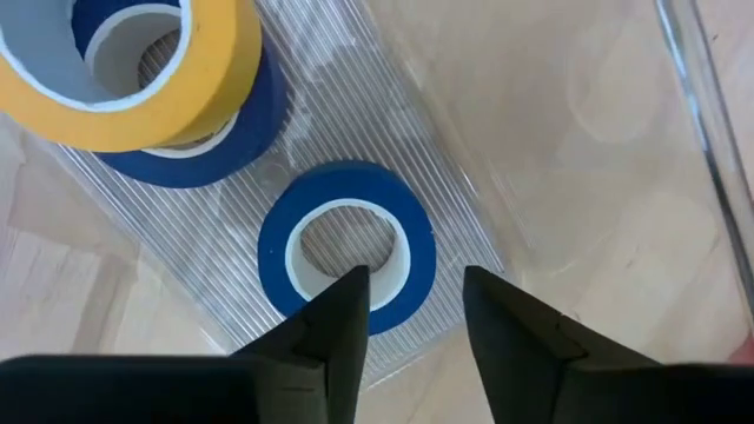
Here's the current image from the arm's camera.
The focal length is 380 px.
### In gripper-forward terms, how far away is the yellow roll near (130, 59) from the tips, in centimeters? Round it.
4

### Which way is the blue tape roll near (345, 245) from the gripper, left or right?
left

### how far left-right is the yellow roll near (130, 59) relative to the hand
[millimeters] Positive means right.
-92

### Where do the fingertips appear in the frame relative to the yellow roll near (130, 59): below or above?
below

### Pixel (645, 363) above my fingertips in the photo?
no

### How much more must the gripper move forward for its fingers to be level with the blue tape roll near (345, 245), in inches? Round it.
2

